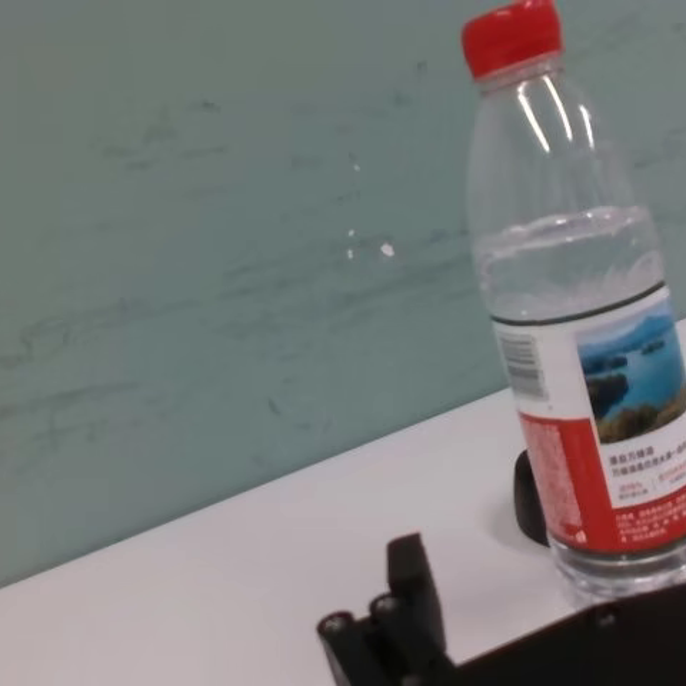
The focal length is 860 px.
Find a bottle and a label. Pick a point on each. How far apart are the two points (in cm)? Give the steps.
Bottle: at (586, 316), depth ~ 28.2 cm
Label: at (610, 436), depth ~ 29.2 cm
Difference across the image ~ 4.2 cm
Depth difference = 29.2 - 28.2 = 1.0 cm
Straight-line distance = sqrt(difference across the image**2 + depth difference**2) = sqrt(4.2**2 + 1.0**2) = 4.3 cm
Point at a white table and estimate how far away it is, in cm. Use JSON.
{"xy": [256, 573], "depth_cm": 45.0}
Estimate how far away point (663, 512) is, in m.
0.299
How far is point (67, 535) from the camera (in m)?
0.531
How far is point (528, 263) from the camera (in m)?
0.286
